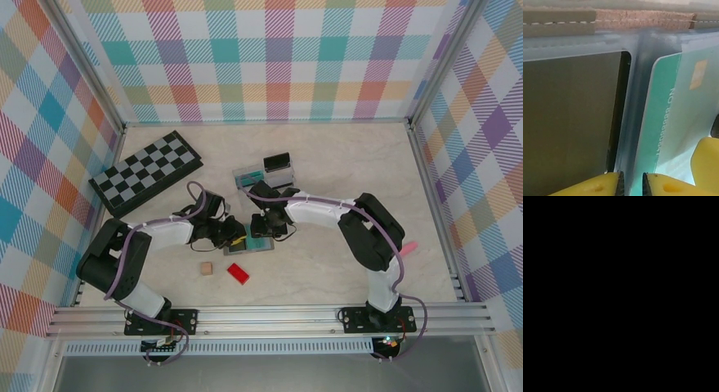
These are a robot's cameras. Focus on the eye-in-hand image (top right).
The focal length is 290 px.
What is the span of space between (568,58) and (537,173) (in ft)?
0.10

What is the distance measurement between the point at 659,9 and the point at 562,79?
4.3cm

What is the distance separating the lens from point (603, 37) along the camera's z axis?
2.99 inches

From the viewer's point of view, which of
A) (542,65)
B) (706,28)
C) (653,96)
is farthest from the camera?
(706,28)

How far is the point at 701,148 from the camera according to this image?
113mm

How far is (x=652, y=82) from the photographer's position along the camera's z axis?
8.2 centimetres

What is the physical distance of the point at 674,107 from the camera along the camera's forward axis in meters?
0.10

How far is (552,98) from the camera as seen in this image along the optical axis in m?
0.07

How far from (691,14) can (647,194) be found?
0.06 meters

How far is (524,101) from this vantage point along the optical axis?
0.212 feet

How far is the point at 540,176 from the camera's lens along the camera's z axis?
0.08 meters

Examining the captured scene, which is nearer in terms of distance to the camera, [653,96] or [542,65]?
[542,65]

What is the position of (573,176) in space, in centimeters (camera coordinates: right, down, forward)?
(-1.4, 2.3, 8.6)

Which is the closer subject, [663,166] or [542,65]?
[542,65]

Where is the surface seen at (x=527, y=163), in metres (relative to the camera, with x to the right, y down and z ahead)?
(-0.023, 0.016, 0.072)

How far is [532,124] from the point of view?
6.9cm

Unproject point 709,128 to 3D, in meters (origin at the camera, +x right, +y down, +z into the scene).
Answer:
(0.043, 0.015, 0.137)

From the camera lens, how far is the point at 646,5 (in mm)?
88

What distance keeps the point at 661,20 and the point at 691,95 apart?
0.03 m

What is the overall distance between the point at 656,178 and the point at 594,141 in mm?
21

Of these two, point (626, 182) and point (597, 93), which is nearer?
point (597, 93)

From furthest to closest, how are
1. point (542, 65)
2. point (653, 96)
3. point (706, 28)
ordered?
1. point (706, 28)
2. point (653, 96)
3. point (542, 65)

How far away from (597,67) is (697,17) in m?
0.05
